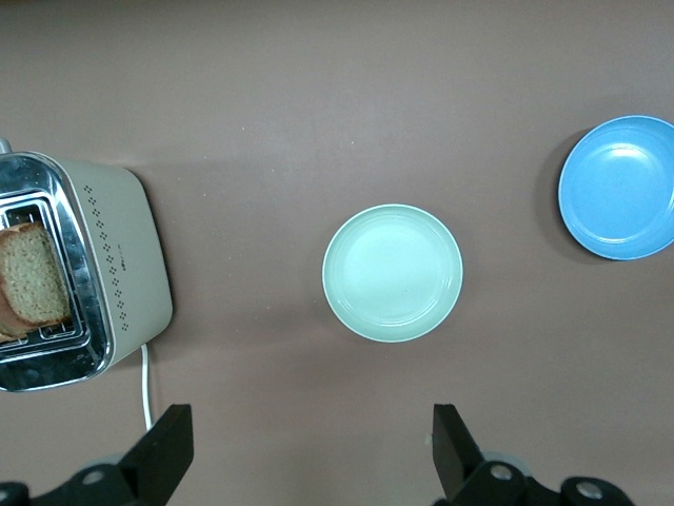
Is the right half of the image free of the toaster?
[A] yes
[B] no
A
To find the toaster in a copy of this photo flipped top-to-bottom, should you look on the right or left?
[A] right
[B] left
B
